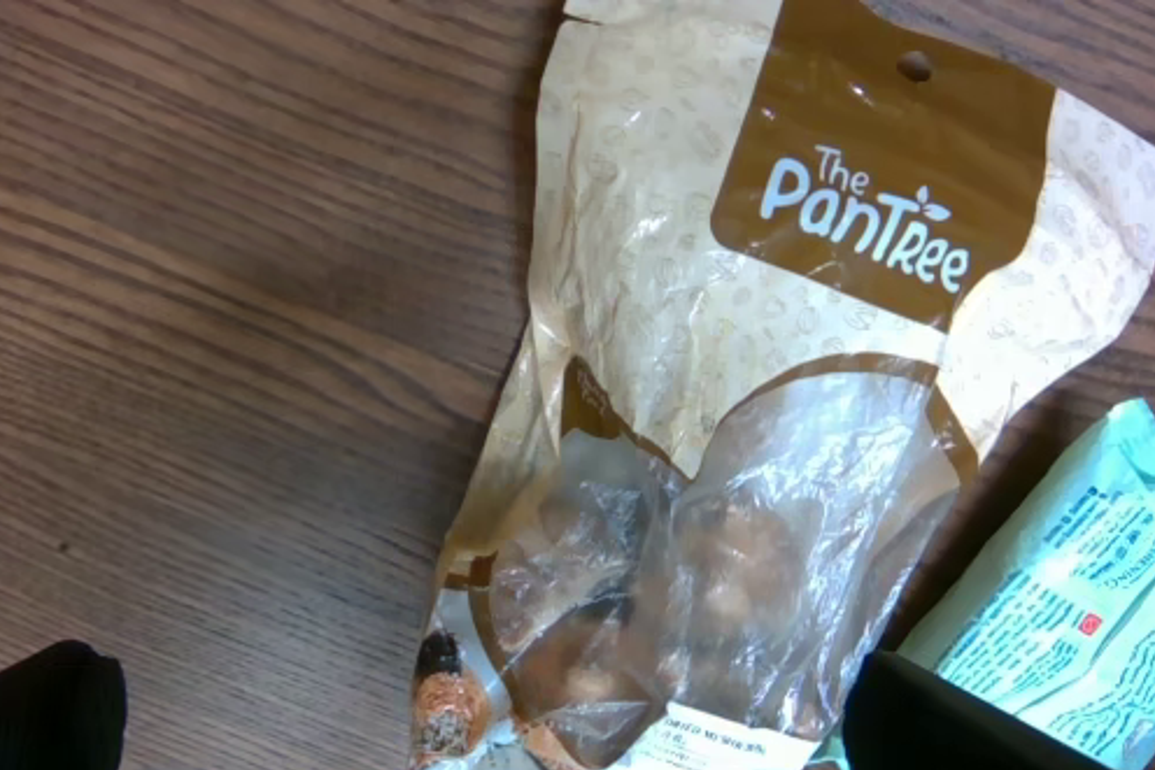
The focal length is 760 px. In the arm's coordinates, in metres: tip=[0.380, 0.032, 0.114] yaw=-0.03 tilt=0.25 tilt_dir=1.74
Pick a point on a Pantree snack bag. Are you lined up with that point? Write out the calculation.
Pantree snack bag: at (853, 222)
Spot straight below the gripper: (489, 454)
Offset right in the image ≈ 0.077 m
Offset up in the image ≈ 0.061 m
Image right, in the arm's axes = (cos(yaw), sin(yaw)) = (cos(-0.03), sin(-0.03)) = (1.000, -0.030)
Image up, in the arm's axes = (-sin(yaw), cos(yaw)) = (0.030, 1.000)
Move = offset right × image right + offset up × image up = 0.077 × (1.000, -0.030) + 0.061 × (0.030, 1.000) = (0.079, 0.059) m
Target = tip + move = (0.380, 0.032) + (0.079, 0.059) = (0.459, 0.091) m
Length of the move = √(0.079² + 0.059²) = 0.099 m
Lined up (within 0.02 m)? 0.099 ≥ 0.02, so no
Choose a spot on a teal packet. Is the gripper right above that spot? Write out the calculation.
Teal packet: at (1065, 631)
Spot straight below the gripper: (489, 454)
Offset right in the image ≈ 0.145 m
Offset up in the image ≈ -0.037 m
Image right, in the arm's axes = (cos(yaw), sin(yaw)) = (cos(-0.03), sin(-0.03)) = (1.000, -0.030)
Image up, in the arm's axes = (-sin(yaw), cos(yaw)) = (0.030, 1.000)
Move = offset right × image right + offset up × image up = 0.145 × (1.000, -0.030) + (-0.037) × (0.030, 1.000) = (0.144, -0.041) m
Target = tip + move = (0.380, 0.032) + (0.144, -0.041) = (0.524, -0.009) m
Length of the move = √(0.144² + (-0.041)²) = 0.150 m
Lined up (within 0.02 m)? 0.150 ≥ 0.02, so no
